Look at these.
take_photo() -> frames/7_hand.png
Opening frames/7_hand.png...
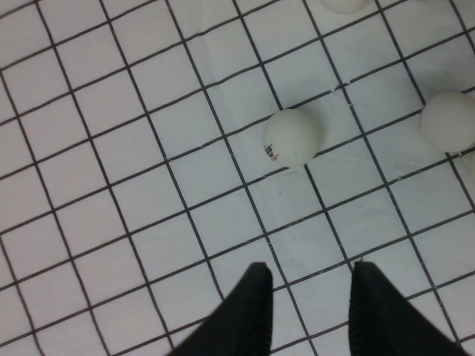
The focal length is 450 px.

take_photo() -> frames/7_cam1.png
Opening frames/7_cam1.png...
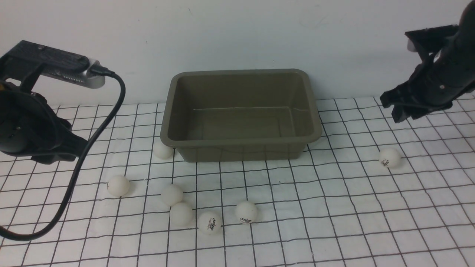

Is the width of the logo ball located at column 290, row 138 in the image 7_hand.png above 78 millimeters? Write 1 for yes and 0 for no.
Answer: 0
